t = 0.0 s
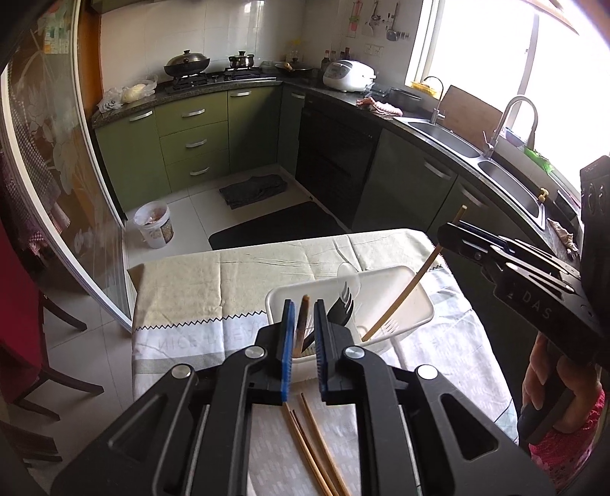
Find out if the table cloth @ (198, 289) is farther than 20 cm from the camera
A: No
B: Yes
B

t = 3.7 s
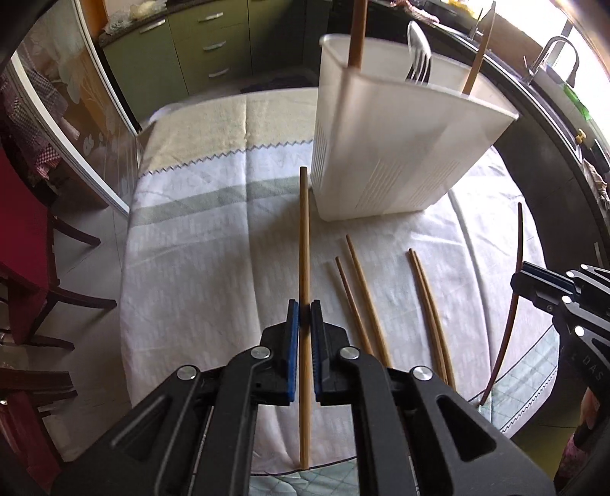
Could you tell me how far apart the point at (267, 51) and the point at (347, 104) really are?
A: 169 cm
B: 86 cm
A

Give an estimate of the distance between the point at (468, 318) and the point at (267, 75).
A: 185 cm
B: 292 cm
A

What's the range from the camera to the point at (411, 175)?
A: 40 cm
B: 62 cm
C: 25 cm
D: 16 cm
D

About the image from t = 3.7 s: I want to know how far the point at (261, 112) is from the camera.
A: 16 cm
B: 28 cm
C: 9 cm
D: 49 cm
B

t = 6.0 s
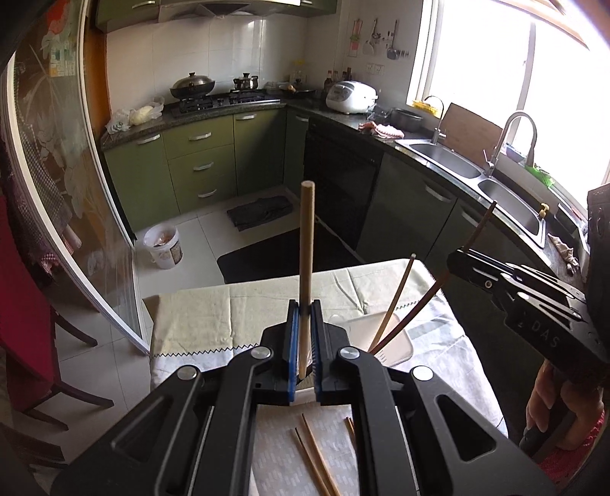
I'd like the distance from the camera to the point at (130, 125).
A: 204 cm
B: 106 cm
B

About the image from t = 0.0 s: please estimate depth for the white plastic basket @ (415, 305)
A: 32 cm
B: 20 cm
B

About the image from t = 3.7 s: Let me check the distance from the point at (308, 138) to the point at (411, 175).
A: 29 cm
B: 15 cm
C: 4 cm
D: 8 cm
B

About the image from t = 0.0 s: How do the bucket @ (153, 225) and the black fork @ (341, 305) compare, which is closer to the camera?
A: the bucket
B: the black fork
B

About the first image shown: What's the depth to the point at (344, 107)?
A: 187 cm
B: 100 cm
B

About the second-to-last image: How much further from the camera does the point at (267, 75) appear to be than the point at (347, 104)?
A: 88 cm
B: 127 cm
B

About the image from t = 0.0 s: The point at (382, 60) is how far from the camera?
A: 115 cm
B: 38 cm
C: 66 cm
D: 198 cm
A

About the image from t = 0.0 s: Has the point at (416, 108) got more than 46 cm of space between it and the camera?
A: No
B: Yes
B

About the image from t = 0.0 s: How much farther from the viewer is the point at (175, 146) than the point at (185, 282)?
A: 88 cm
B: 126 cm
A

